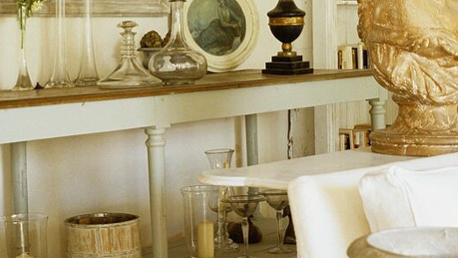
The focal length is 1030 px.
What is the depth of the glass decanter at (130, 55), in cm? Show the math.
Opposite edges: (129, 20), (129, 87)
True size ≈ 26.0 cm
Size in pixels = 87 - 20 = 67 px
Distance = focal length × true size / size in pixels = 1030 × 26.0 / 67 = 399.7 cm
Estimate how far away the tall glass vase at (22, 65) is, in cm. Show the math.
Opposite edges: (25, 6), (22, 90)
True size ≈ 30.4 cm
Size in pixels = √((25 - 22)² + (90 - 6)²) = 84 px
Distance = focal length × true size / size in pixels = 1030 × 30.4 / 84 = 372.8 cm
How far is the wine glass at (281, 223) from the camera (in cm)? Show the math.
Opposite edges: (271, 190), (280, 251)
True size ≈ 25.4 cm
Size in pixels = √((280 - 271)² + (251 - 190)²) = 62 px
Distance = focal length × true size / size in pixels = 1030 × 25.4 / 62 = 422.0 cm
